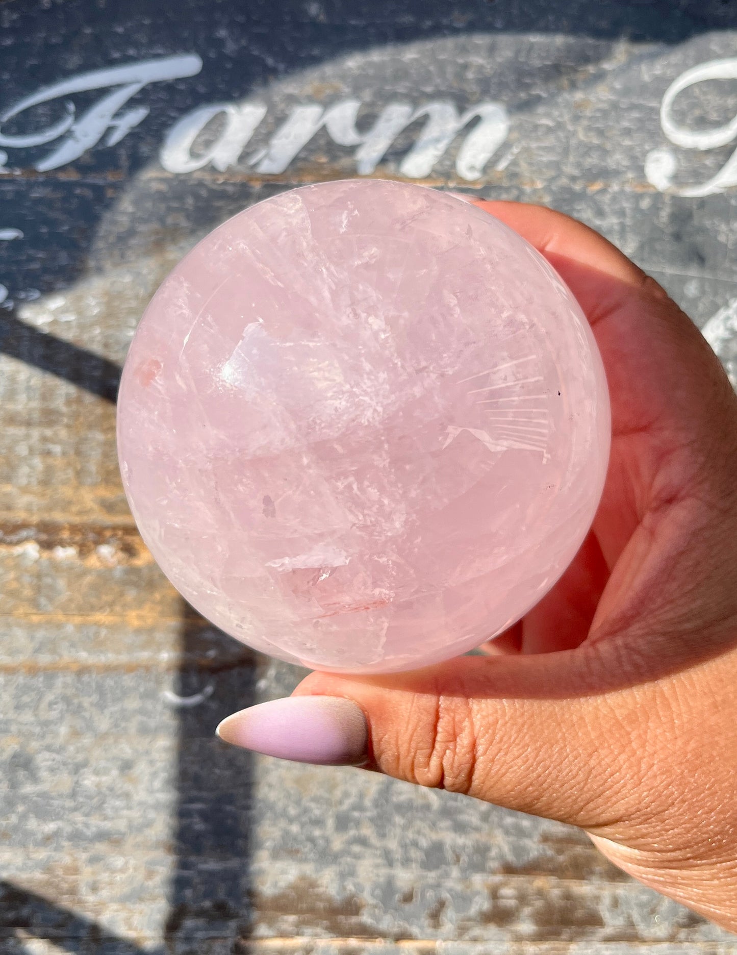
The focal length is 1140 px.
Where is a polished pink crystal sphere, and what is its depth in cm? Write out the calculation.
Location: (363, 428)
Opposite edges: (344, 669), (382, 183)
Size in pixels = √((382 - 344)² + (669 - 183)²) = 487 px
Actual size ≈ 9.0 cm
Distance from the camera = focal length × actual size / size in pixels = 1140 × 9.0 / 487 = 21.1 cm
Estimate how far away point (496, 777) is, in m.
0.246
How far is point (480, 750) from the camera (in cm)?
24.4
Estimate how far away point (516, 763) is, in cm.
24.3
